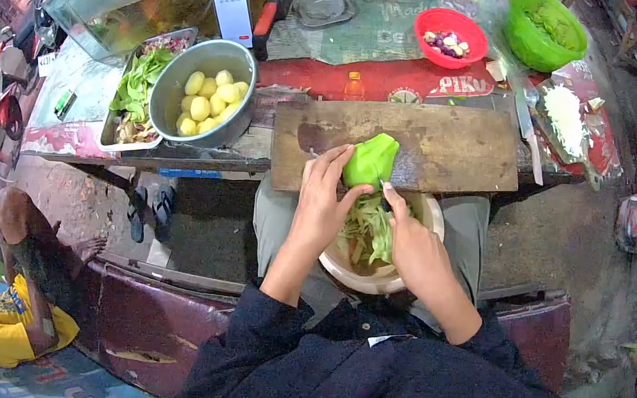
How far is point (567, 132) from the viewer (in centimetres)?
40.1

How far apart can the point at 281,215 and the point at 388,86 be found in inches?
12.08

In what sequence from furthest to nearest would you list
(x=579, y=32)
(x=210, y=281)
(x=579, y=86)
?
1. (x=210, y=281)
2. (x=579, y=86)
3. (x=579, y=32)

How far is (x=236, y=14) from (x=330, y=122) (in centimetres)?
30.0

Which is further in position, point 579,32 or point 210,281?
point 210,281

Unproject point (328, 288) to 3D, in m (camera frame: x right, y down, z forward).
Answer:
(0.017, 0.172, 0.522)

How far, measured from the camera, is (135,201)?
120.8 centimetres

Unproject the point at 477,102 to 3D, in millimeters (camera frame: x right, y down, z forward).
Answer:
(306, -182, 458)

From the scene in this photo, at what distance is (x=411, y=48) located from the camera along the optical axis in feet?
1.62

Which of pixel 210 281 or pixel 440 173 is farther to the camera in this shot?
pixel 210 281

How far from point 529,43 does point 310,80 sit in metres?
0.49

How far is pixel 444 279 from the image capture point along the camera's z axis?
311 mm

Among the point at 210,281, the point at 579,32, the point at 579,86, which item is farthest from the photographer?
the point at 210,281

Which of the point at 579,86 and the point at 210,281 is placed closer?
the point at 579,86

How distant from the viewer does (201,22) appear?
1.723 feet

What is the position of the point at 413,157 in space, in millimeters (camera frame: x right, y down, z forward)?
(150, -65, 424)

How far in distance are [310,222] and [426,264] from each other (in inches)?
6.22

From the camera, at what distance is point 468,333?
29.6 centimetres

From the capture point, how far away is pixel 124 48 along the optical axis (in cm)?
57.3

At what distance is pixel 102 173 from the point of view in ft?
4.17

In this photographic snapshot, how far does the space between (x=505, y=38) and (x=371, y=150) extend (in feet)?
1.51

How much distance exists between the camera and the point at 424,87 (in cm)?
47.7

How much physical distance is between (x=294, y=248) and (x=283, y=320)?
0.401ft
